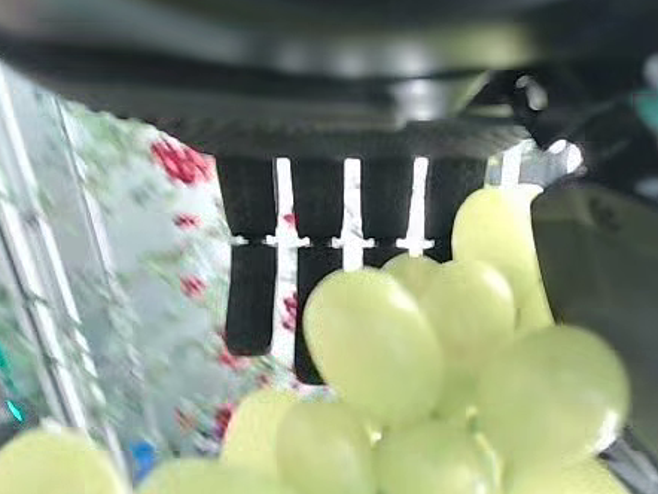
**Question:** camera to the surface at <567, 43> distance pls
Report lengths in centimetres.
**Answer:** 5.1 centimetres.

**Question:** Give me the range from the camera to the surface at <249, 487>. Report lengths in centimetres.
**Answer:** 6.1 centimetres.

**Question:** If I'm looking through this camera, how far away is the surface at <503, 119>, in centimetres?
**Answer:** 7.0 centimetres.

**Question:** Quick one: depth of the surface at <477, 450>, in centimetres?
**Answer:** 7.2 centimetres.

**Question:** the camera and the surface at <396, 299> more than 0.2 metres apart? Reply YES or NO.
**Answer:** NO.

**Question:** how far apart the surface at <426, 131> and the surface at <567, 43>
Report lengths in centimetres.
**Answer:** 2.9 centimetres.

